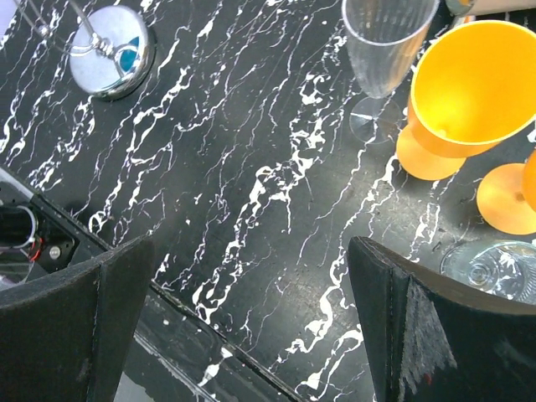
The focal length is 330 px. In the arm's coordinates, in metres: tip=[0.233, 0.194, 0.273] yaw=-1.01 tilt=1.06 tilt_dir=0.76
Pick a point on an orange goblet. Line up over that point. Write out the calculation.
Orange goblet: at (473, 83)
Going straight down, the gripper lands at: (326, 247)
Gap right in the image ≈ 0.139 m
Gap up in the image ≈ 0.130 m
Image right, in the arm's axes = (cos(yaw), sin(yaw)) = (cos(-1.01), sin(-1.01)) = (0.532, -0.847)
Image up, in the arm's axes = (-sin(yaw), cos(yaw)) = (0.847, 0.532)
Move = gap right * image right + gap up * image up = 0.139 * (0.532, -0.847) + 0.130 * (0.847, 0.532) = (0.184, -0.049) m
New position = tip + move = (0.233, 0.194) + (0.184, -0.049) = (0.417, 0.145) m
Distance to move = sqrt(0.184^2 + (-0.049)^2) = 0.190 m
Lined up to begin with (within 0.02 m)? 0.190 >= 0.02, so no
